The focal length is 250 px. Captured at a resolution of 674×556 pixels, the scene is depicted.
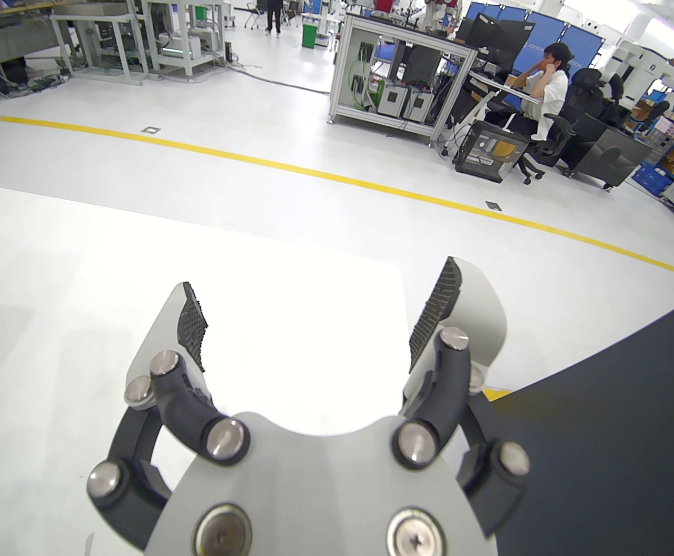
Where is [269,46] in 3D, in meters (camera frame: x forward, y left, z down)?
(4.988, 1.150, -4.671)

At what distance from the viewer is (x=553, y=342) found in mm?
1254

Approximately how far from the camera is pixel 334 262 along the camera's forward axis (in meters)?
0.43

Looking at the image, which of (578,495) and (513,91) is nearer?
(578,495)

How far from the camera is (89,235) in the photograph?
0.39 metres

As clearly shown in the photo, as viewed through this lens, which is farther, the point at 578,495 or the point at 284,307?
the point at 578,495

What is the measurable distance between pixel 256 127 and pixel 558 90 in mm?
2759

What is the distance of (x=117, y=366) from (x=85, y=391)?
0.04 m

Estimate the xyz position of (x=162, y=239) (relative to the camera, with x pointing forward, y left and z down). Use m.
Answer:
(0.407, 0.264, -0.051)

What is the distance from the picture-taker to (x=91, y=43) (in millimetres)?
2900

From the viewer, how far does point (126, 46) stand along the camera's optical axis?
2.86m

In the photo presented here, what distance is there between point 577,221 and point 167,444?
324.1 centimetres

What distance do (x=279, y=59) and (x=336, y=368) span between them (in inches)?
224.19

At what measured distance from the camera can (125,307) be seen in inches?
12.74

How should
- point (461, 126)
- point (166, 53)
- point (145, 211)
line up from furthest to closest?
point (166, 53) > point (461, 126) > point (145, 211)

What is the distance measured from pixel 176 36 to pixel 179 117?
1586mm

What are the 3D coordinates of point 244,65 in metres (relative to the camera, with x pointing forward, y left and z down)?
(3.709, 1.229, -3.155)

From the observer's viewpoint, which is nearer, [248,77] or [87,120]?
[87,120]

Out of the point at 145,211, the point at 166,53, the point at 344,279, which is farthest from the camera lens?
the point at 166,53

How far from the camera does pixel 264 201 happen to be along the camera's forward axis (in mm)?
1618

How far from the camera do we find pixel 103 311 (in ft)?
1.03

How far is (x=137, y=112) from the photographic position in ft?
7.30

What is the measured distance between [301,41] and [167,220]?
7.87 m
